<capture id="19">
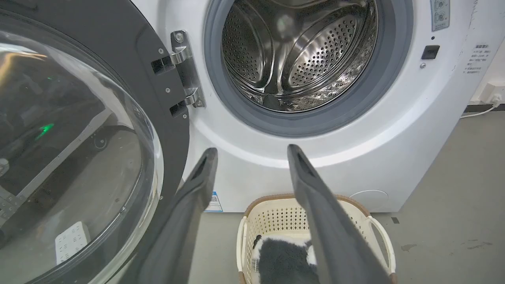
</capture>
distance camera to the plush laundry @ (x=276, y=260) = 429 millimetres
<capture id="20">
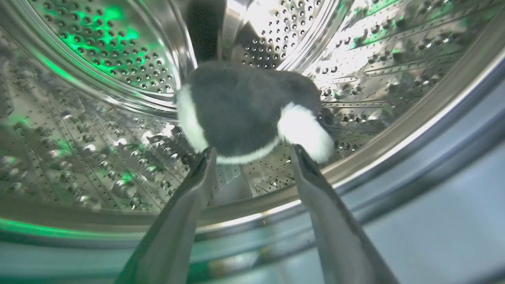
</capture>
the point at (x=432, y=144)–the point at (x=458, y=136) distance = 15 millimetres
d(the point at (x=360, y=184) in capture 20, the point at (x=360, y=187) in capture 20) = 2 millimetres
